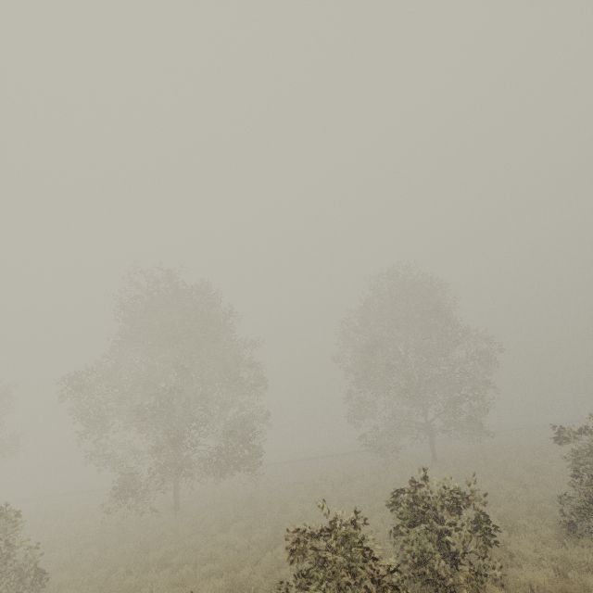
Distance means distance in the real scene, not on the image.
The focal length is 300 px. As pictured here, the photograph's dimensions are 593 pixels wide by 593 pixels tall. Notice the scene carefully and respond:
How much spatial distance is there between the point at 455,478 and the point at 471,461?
494 centimetres

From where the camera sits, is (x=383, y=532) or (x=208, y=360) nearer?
(x=383, y=532)

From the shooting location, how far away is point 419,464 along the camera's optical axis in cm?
2806

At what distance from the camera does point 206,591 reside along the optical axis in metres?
8.96

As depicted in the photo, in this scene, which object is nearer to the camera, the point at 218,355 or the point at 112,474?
the point at 218,355

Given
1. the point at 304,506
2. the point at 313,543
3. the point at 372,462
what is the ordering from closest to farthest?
1. the point at 313,543
2. the point at 304,506
3. the point at 372,462

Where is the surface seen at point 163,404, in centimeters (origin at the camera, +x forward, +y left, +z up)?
(1862, 835, -678)

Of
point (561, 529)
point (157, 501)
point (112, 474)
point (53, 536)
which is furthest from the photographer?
point (112, 474)

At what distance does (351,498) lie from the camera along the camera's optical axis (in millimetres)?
19062

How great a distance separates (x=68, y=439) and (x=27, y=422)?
40.6 ft

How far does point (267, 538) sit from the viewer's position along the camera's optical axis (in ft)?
44.9

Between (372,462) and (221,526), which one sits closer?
(221,526)

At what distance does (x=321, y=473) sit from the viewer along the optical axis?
29188 millimetres

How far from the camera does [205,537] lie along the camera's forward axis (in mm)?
14203

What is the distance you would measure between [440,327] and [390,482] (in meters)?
12.7

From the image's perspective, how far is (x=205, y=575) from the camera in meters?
10.6

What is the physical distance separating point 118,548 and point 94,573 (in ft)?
9.23

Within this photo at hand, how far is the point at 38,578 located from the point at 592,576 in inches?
678

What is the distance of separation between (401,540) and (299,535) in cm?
315
